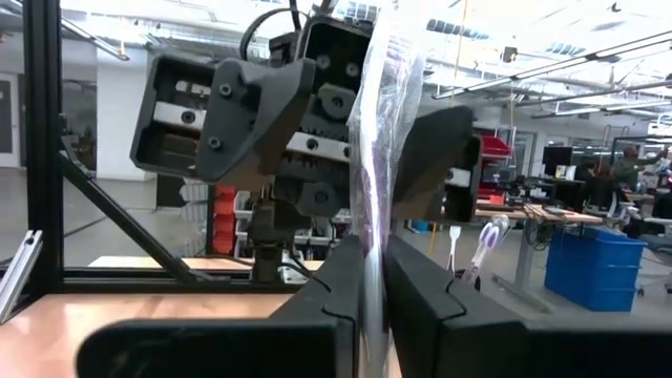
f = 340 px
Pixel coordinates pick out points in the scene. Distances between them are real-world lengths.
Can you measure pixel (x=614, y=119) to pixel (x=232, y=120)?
It comes to 261.0 in.
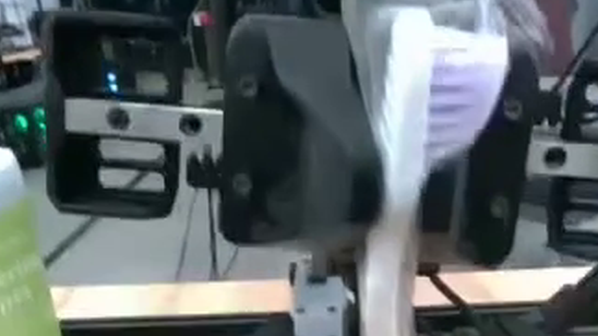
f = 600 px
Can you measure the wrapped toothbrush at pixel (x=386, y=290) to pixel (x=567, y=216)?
It comes to 3.9 in.
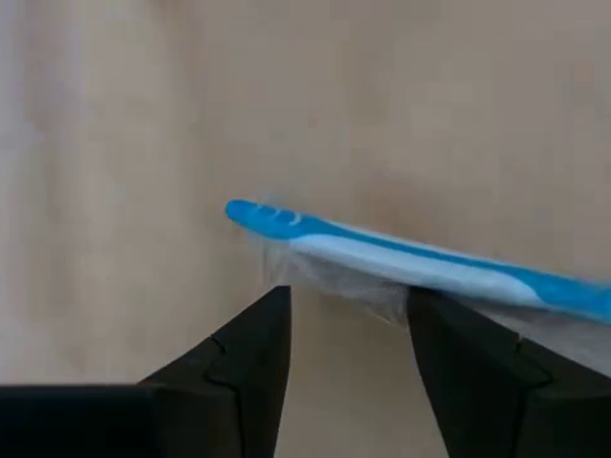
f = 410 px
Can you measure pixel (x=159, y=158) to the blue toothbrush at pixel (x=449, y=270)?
It comes to 3.5 in.
